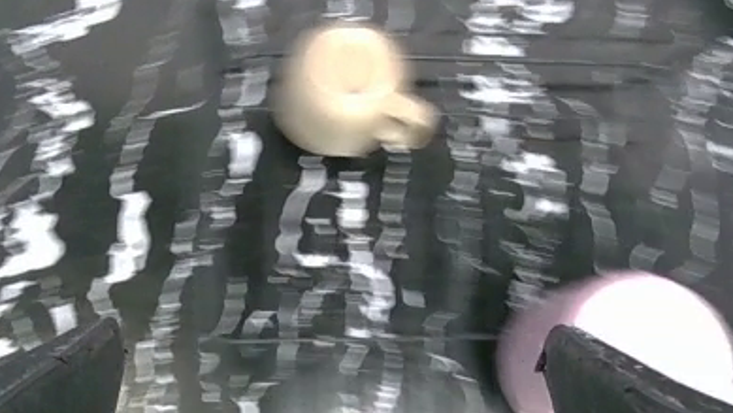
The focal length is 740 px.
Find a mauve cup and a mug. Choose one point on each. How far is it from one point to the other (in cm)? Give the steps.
Mauve cup: pixel (641, 313), depth: about 34.2 cm
Mug: pixel (345, 102), depth: about 37.4 cm
Gap across the image: about 17.3 cm
Depth gap = 37.4 - 34.2 = 3.2 cm
Straight-line distance = sqrt(gap across the image^2 + depth gap^2) = sqrt(17.3^2 + 3.2^2) = 17.6 cm
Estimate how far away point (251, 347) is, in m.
0.421
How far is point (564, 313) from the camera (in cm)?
35.8
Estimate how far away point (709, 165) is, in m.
0.487
